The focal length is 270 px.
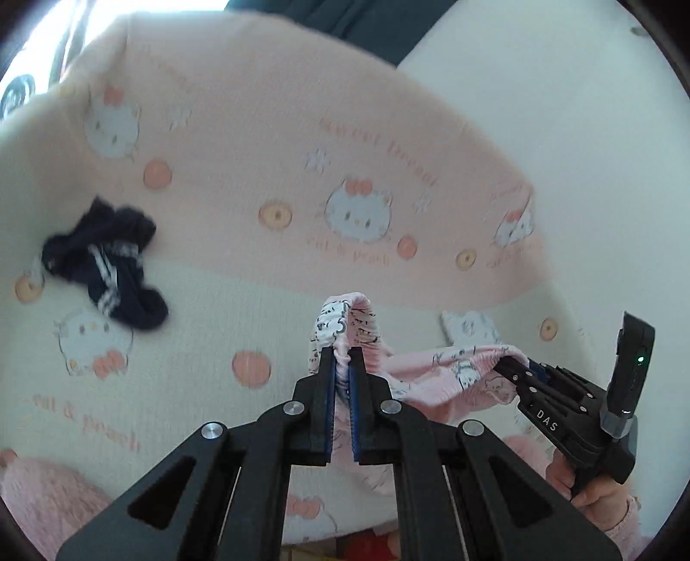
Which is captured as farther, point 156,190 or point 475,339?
point 475,339

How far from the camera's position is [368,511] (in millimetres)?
253

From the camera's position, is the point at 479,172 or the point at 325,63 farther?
the point at 479,172

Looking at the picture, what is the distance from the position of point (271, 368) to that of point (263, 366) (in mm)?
11

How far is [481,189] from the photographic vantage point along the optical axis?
2.187ft

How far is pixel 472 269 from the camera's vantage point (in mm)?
730

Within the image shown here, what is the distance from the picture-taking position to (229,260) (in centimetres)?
42.0

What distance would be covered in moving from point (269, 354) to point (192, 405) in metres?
0.13

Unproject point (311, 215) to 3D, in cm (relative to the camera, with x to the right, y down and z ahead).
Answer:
(-5.8, -14.7, 54.1)

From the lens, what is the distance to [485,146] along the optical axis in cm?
58.6

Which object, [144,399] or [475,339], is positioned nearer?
[144,399]

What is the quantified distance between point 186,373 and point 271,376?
11.3 cm

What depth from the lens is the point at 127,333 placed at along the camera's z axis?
0.26m

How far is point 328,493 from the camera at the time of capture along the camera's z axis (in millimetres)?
254

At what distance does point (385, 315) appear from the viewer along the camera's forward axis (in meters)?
0.52

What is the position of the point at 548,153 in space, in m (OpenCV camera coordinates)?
(0.731, -0.462, 0.629)

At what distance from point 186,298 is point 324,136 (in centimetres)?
40.0

